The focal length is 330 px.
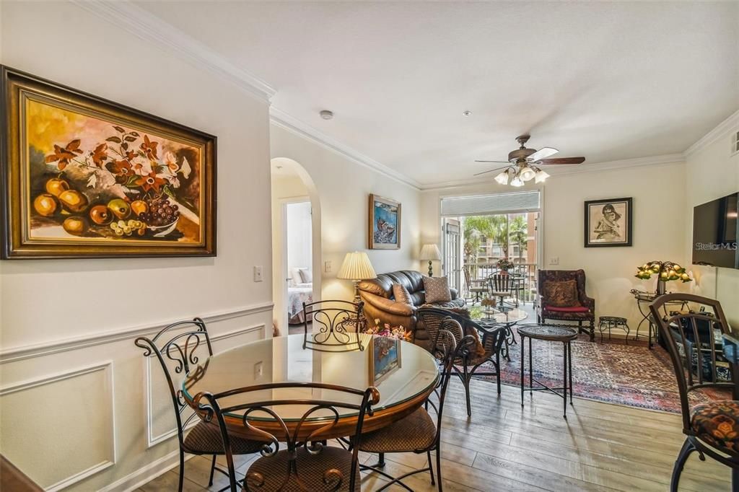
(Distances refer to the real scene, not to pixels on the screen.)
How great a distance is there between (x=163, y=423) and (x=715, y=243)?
17.2 ft

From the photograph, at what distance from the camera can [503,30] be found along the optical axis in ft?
6.46

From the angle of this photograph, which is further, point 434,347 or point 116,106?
point 434,347

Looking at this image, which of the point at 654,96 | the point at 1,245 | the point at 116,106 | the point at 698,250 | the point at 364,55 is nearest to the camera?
the point at 1,245

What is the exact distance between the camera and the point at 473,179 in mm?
6023

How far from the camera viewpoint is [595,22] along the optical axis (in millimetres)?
1890

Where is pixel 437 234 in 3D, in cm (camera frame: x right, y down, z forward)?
(137, -22, 654)

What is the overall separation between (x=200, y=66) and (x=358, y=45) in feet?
3.51

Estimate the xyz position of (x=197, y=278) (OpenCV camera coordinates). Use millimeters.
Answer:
(-1155, 216, 2184)

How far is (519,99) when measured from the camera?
2850mm

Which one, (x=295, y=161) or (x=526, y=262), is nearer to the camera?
(x=295, y=161)

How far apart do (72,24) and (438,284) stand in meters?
4.70

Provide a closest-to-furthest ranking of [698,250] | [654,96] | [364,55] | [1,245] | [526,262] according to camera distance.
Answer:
[1,245], [364,55], [654,96], [698,250], [526,262]

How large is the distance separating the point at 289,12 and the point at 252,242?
61.9 inches

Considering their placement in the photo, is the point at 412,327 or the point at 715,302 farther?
the point at 412,327

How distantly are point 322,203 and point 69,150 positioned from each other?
7.91 feet

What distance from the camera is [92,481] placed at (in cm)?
168

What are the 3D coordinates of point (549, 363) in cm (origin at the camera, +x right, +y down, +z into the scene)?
(208, 137, 377)

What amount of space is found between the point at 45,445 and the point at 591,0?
350 centimetres

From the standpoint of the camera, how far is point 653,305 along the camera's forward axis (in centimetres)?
180

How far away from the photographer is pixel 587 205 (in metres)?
5.26

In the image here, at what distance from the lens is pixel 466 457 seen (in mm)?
2088

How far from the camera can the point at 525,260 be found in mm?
6457
